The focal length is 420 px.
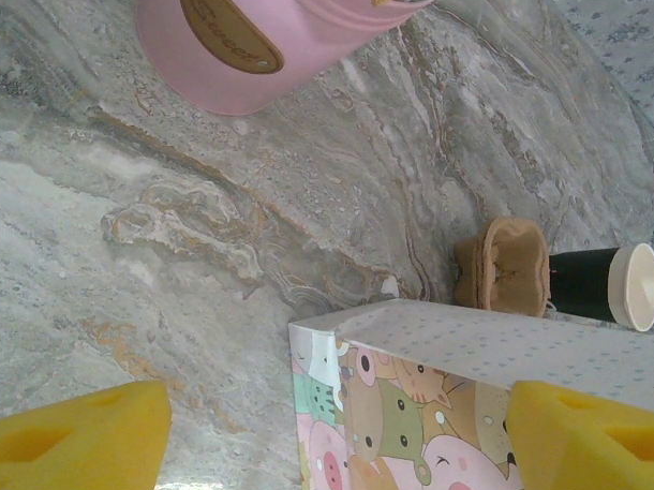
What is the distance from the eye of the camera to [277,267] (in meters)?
0.301

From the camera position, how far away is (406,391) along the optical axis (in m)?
0.196

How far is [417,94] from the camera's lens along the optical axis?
15.26 inches

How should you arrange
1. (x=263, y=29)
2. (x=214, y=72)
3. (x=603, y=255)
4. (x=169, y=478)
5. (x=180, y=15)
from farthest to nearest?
(x=603, y=255) → (x=169, y=478) → (x=214, y=72) → (x=180, y=15) → (x=263, y=29)

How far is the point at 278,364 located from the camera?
30.1 centimetres

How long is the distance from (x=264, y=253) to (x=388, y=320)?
9.8 centimetres

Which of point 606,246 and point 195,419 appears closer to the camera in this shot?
point 195,419

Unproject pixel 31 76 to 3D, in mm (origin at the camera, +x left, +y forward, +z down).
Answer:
(155, 220, -88)

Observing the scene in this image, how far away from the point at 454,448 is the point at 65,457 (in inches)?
6.09

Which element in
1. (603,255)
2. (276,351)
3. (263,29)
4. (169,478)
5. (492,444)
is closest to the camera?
(492,444)

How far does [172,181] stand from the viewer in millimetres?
261

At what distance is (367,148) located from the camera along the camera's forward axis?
1.151 feet

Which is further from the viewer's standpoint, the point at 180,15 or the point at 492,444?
the point at 180,15

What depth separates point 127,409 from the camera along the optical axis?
7.7 cm

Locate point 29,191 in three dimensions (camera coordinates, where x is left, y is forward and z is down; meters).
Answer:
(0.155, 0.219, -0.028)

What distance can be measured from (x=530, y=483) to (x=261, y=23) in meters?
0.183

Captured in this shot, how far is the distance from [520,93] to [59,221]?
48.2cm

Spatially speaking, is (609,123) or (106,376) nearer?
(106,376)

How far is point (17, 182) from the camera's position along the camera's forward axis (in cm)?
21.6

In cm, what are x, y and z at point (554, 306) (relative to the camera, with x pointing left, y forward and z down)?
(-25.2, 45.9, 6.8)

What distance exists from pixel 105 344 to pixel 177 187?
10.1 centimetres

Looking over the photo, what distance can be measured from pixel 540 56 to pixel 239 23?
0.473 metres

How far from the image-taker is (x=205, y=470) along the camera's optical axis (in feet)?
0.883
